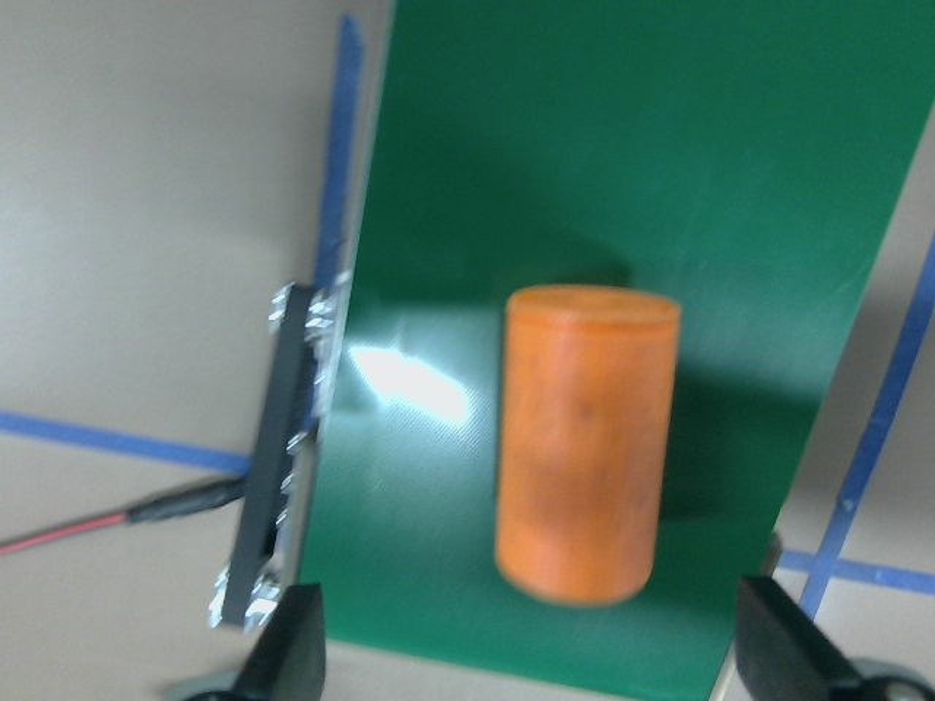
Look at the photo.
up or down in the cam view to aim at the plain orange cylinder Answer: Up.
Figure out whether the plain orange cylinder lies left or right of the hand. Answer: Right.
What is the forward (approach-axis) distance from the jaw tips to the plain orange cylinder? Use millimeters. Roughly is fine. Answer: About 25 mm.
